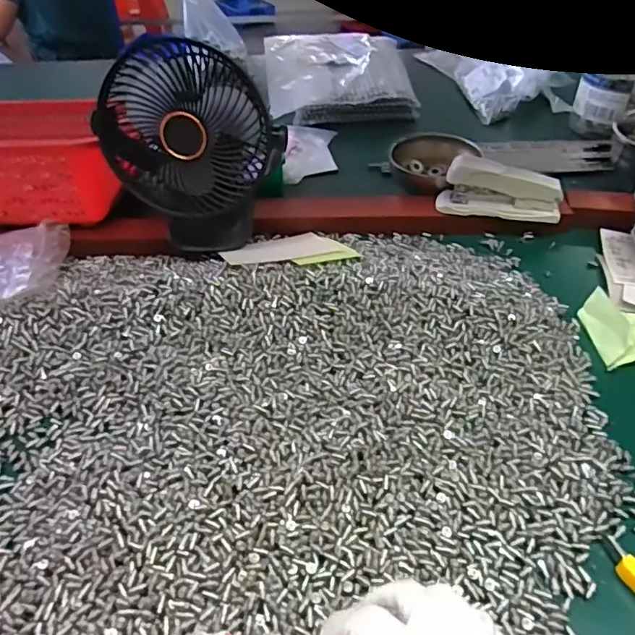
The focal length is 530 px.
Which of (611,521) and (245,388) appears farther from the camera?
(245,388)

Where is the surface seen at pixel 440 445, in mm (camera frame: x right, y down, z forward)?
(88, 92, 377)

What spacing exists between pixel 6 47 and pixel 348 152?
2128 mm

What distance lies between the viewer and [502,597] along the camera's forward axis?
30.5 cm

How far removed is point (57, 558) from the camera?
0.321m

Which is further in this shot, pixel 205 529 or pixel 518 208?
pixel 518 208

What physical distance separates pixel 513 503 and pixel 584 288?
0.254 m

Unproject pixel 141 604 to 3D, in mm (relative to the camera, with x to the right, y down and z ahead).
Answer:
(-100, 162, 298)

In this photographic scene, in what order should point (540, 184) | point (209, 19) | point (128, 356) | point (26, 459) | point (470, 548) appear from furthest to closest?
point (209, 19), point (540, 184), point (128, 356), point (26, 459), point (470, 548)

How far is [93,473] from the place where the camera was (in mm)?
357

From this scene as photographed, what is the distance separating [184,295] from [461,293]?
241mm

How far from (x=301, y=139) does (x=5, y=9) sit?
1.877m

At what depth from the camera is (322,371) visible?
0.432 metres

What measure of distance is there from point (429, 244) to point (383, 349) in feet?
0.580

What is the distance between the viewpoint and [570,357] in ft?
1.436

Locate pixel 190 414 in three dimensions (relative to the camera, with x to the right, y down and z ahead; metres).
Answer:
(-0.095, 0.072, 0.395)

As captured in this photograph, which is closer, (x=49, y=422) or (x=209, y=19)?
(x=49, y=422)

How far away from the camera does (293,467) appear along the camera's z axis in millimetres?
359

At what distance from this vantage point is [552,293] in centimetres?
50.2

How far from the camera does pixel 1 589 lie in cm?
31.4

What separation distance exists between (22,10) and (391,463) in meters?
2.290

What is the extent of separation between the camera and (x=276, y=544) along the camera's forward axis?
1.065 feet

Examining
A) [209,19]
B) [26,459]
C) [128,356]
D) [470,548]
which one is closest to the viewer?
[470,548]
